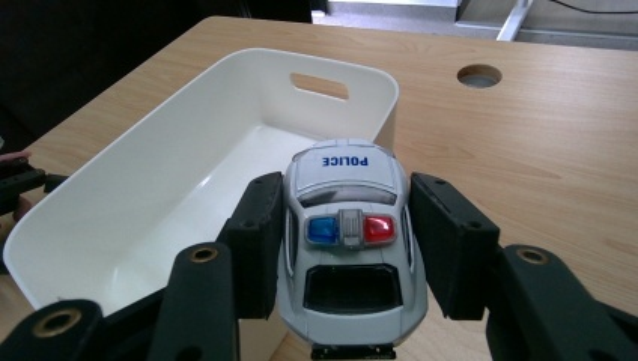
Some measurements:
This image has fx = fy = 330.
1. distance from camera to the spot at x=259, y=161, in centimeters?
36.4 cm
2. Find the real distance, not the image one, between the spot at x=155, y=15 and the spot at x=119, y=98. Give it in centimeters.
89.2 cm
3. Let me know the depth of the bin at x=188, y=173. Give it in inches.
13.6 in
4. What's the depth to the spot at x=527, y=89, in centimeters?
36.0 cm
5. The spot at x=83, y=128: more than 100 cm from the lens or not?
No
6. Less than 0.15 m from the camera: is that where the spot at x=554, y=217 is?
No
